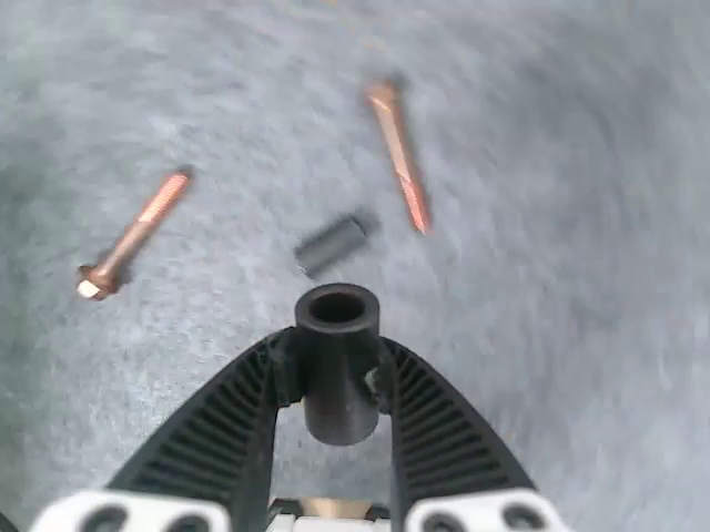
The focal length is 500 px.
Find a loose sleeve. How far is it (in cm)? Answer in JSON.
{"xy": [331, 244], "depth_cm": 23.9}
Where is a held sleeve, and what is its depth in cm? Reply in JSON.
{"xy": [338, 405], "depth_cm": 11.8}
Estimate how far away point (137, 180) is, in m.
0.245
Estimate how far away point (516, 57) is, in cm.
23.6
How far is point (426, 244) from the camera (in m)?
0.253
